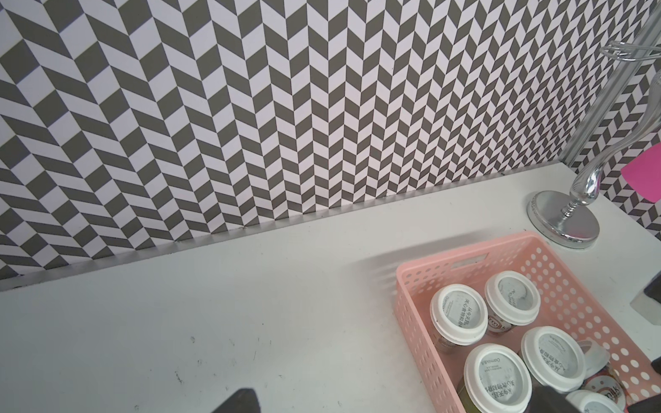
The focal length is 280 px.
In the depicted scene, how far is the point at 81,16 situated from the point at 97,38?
0.016m

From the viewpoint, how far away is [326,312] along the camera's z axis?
400 millimetres

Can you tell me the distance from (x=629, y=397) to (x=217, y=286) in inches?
21.90

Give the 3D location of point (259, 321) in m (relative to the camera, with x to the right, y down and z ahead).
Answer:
(-0.093, 0.149, 0.394)

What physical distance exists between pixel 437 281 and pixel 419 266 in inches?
2.65

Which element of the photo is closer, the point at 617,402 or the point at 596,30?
the point at 617,402

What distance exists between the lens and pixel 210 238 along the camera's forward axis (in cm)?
50.6

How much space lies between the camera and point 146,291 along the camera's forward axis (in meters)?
0.429

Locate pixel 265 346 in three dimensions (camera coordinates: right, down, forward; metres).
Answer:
(-0.081, 0.170, 0.370)

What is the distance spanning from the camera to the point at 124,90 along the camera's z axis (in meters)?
0.360

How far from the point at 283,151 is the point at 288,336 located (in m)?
0.253

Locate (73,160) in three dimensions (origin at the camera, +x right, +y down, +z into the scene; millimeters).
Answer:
(-288, -45, 388)

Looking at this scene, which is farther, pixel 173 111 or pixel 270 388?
pixel 173 111

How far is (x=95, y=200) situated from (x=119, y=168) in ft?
0.186

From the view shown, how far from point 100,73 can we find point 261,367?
341mm

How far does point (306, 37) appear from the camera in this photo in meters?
0.373

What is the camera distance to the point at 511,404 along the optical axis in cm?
24.9

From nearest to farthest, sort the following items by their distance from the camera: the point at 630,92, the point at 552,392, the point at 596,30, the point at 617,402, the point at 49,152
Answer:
the point at 552,392
the point at 617,402
the point at 49,152
the point at 596,30
the point at 630,92

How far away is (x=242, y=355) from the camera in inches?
14.27

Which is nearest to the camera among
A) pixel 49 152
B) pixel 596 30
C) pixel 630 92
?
pixel 49 152

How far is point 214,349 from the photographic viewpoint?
1.213 ft

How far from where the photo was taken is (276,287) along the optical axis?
16.90 inches

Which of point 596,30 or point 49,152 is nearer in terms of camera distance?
point 49,152
